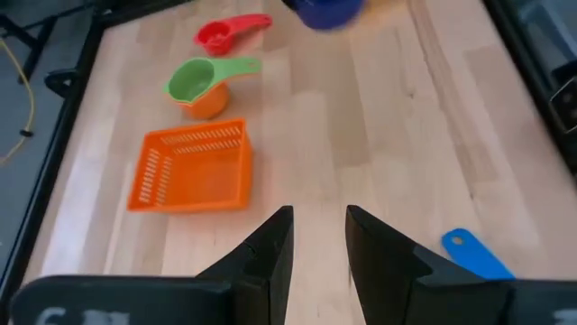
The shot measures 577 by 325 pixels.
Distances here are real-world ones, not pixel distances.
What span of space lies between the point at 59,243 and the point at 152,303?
0.534 meters

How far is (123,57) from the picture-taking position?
59.8 cm

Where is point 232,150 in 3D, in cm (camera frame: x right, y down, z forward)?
(-8.5, -2.2, 41.9)

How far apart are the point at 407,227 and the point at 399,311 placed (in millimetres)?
275

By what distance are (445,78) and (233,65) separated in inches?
11.38

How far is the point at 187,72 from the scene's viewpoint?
0.455 meters

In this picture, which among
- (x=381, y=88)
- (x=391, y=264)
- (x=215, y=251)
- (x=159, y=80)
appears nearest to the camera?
(x=391, y=264)

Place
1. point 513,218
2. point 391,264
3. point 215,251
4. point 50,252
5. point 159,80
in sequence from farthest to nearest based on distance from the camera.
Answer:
point 159,80, point 50,252, point 215,251, point 513,218, point 391,264

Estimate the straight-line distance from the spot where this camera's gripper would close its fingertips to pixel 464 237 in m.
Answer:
0.250

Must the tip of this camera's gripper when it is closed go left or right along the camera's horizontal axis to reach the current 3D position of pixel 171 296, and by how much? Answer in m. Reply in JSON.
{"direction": "left", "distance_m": 0.025}

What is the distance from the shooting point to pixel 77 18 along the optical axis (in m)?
2.542

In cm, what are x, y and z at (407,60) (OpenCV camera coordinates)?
(16.2, -14.6, 40.5)

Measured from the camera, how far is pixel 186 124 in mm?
470

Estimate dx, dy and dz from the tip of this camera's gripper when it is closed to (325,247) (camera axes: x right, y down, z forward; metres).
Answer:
(0.029, 0.074, 0.221)

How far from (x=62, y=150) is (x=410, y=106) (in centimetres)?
58.7

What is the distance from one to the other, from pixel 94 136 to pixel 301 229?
0.424m

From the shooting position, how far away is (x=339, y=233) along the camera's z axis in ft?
1.094

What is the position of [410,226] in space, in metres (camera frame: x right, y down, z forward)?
(0.130, 0.066, 0.316)

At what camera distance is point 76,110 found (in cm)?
56.1

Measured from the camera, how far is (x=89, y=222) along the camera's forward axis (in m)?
0.441

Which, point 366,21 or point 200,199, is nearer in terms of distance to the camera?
point 200,199

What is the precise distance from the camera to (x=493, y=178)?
1.025ft

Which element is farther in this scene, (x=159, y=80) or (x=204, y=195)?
(x=159, y=80)

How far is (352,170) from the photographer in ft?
1.182

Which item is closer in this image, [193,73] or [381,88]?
[381,88]

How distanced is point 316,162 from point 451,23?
0.916 feet

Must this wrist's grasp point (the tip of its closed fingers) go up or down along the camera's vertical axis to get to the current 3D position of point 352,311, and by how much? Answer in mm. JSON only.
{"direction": "down", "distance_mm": 130}
